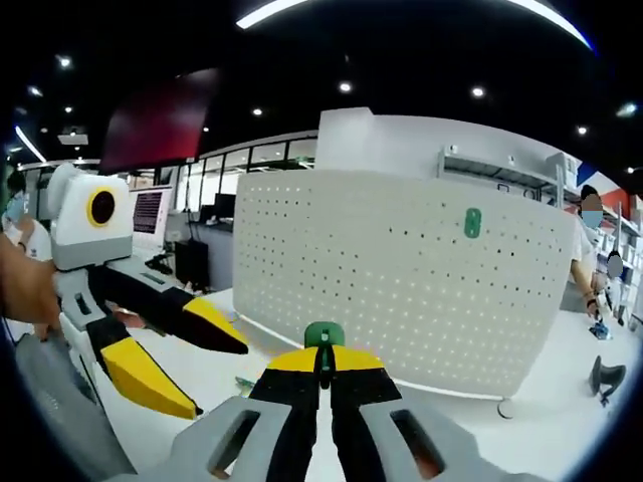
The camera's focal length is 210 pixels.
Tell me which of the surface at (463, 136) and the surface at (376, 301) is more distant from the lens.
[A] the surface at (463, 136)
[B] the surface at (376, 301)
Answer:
[A]
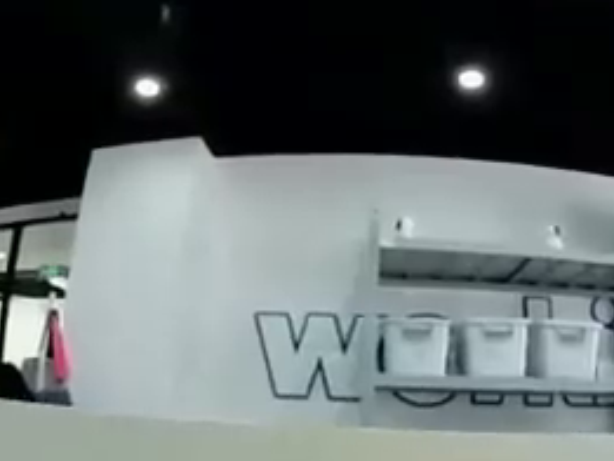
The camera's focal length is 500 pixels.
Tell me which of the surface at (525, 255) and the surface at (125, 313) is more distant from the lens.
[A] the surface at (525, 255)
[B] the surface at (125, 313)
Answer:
[B]
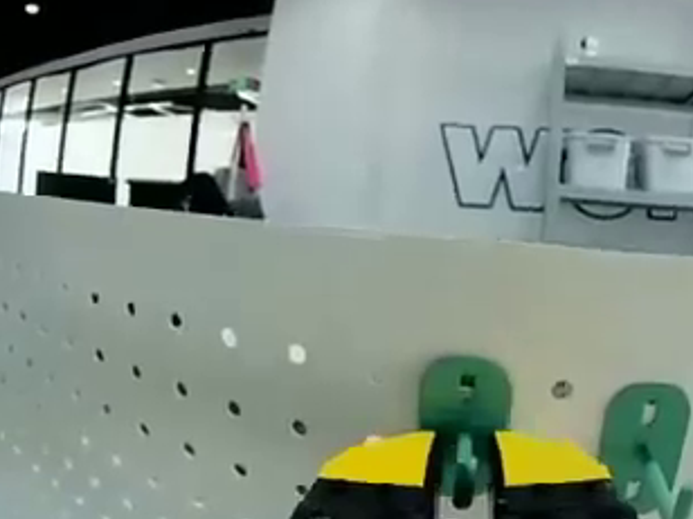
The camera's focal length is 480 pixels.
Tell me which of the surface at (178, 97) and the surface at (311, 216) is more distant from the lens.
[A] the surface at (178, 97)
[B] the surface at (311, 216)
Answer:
[A]
